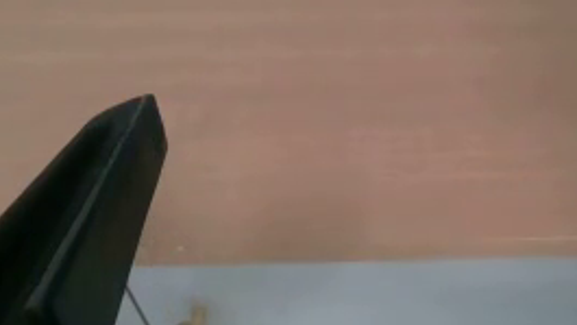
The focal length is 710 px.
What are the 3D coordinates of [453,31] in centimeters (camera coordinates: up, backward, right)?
(8.5, -44.8, 10.8)

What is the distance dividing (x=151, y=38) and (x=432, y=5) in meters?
0.19

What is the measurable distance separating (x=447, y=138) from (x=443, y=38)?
0.08 metres

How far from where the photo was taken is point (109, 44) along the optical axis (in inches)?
18.70

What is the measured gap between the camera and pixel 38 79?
46.2 cm

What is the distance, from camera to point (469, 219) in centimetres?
36.0

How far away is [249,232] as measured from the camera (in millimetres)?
372

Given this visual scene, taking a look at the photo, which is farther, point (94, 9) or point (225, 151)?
point (94, 9)

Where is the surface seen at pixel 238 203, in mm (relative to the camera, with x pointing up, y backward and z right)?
(-22, -383, -25)

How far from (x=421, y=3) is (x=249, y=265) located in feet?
0.71

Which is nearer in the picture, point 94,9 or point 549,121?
point 549,121

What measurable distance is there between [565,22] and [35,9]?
1.170 feet

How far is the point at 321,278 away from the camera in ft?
1.29

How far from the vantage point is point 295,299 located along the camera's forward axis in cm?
41.7

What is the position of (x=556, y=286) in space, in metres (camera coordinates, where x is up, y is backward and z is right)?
(-0.072, -0.396, 0.156)

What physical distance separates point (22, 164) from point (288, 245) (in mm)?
163

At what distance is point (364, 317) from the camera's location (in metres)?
0.44

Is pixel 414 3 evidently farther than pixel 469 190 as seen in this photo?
Yes

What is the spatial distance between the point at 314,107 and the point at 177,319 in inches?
6.03

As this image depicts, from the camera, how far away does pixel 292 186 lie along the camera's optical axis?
1.267 feet

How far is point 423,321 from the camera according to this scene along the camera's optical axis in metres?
0.44
